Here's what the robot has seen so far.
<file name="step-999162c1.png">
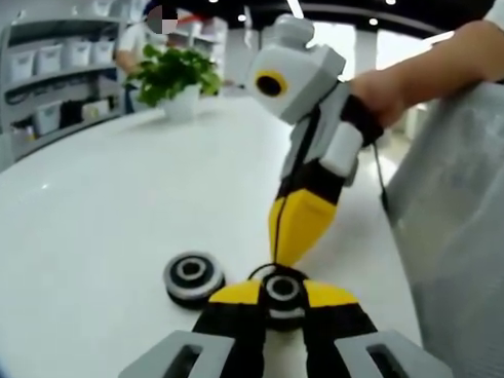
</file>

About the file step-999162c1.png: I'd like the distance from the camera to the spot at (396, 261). 152 mm
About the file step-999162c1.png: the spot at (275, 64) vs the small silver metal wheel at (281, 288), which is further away the spot at (275, 64)
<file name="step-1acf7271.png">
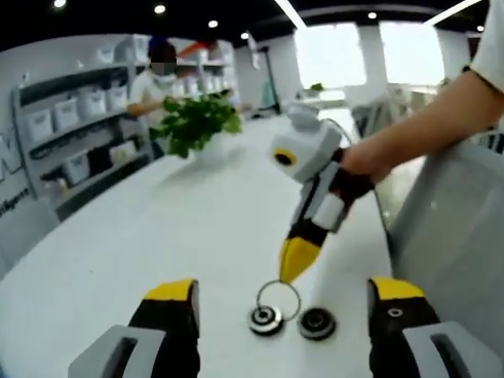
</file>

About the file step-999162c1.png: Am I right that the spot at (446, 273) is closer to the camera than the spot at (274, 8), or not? yes
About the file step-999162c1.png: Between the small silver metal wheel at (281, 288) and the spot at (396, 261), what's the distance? 110 mm
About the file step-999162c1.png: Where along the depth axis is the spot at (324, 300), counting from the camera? 85 mm
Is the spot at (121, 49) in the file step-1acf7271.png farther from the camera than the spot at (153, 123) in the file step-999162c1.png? yes
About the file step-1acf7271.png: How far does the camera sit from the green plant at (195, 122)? 780 mm
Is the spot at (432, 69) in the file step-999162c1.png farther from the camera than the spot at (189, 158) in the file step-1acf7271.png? no
